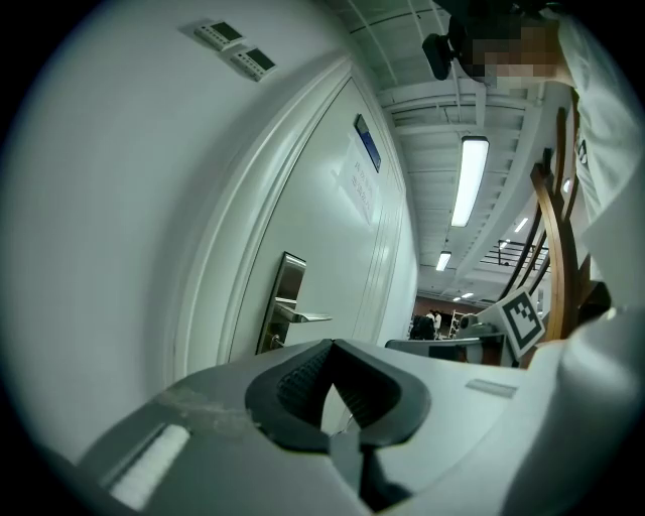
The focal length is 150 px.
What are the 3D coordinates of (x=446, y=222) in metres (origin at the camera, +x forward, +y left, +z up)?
(1.802, -1.756, 0.530)

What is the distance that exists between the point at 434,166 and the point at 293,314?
5.820 feet

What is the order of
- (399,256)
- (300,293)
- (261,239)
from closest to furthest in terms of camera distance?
(261,239) < (300,293) < (399,256)

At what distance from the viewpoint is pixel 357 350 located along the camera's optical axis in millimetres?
83

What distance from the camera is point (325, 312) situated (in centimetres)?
49.3

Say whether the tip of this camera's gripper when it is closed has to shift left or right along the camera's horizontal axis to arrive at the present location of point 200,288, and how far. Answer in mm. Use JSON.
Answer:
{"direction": "left", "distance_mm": 188}

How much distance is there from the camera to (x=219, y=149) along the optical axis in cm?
18.3

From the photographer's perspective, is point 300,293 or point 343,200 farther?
point 343,200

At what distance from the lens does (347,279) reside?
1.904ft

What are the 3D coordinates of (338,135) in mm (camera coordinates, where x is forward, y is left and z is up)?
(428, -47, 417)

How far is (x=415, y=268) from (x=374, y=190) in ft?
8.028

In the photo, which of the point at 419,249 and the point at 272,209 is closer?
the point at 272,209

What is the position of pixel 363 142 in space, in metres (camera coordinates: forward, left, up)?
(0.564, -0.173, 0.516)

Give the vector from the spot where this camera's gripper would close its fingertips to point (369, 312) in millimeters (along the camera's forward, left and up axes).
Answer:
(705, -247, -251)

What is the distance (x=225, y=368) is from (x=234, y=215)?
0.221 meters

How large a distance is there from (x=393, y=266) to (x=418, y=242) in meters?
2.038

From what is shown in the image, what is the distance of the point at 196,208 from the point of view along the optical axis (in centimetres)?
17.5

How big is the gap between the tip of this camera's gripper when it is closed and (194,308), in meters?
0.209

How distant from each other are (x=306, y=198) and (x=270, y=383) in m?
0.378

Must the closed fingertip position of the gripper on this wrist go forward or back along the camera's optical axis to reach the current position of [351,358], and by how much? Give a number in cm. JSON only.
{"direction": "back", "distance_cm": 3.0}

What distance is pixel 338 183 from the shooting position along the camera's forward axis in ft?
1.514

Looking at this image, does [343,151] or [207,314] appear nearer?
[207,314]

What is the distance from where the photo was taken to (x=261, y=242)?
0.285 metres

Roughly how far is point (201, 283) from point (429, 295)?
18.942ft

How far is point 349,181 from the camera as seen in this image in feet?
1.680

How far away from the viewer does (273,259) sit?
31.4 cm

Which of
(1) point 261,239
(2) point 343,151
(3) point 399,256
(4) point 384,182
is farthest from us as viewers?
(3) point 399,256
